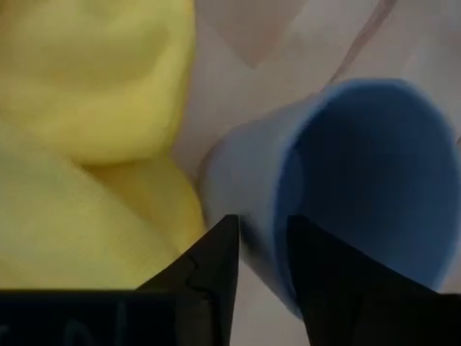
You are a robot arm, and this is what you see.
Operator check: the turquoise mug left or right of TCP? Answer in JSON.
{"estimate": "right"}
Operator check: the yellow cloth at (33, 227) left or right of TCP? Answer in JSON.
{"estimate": "left"}
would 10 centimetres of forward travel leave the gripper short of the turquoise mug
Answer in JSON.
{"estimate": false}
